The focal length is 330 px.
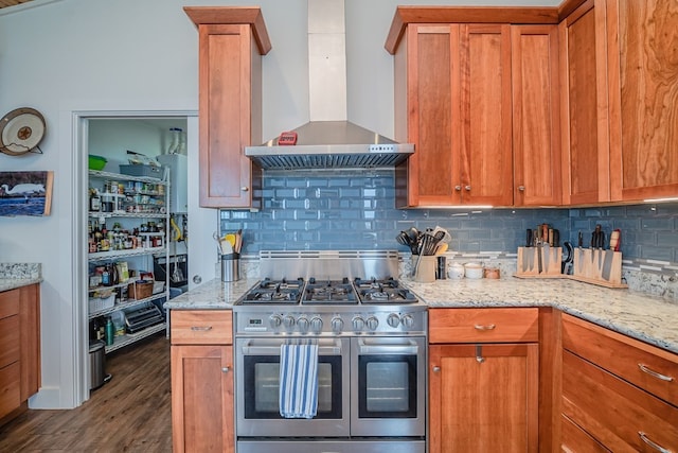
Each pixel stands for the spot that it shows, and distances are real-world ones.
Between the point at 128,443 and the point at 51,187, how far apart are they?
1849mm

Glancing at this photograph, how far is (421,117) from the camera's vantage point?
1978 mm

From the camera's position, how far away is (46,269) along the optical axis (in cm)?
245

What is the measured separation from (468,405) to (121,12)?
336 centimetres

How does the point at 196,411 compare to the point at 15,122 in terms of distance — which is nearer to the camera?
the point at 196,411

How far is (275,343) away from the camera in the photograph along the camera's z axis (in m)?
1.64

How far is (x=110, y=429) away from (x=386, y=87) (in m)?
2.98

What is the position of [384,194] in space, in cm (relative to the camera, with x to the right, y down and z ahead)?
(32, -22, 233)

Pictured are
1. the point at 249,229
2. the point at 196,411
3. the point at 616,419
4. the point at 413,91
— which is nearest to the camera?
the point at 616,419

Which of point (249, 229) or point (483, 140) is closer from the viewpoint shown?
point (483, 140)

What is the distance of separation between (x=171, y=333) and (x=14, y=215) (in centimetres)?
183

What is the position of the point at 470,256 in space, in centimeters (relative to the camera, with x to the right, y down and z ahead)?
(93, 21, 234)

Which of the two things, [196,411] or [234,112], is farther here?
[234,112]

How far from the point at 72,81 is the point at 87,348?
1992 mm

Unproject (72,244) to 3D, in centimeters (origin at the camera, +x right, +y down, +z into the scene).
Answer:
(-195, 13, 244)

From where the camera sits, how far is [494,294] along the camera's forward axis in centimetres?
178

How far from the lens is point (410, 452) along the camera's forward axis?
5.37ft

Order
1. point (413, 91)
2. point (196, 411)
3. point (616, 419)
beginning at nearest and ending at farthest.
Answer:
point (616, 419) < point (196, 411) < point (413, 91)

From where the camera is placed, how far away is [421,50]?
197 cm

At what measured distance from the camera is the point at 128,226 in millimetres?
3986

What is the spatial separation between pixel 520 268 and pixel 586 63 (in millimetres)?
1255

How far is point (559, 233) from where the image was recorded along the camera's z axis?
232cm

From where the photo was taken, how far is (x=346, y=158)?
2076mm
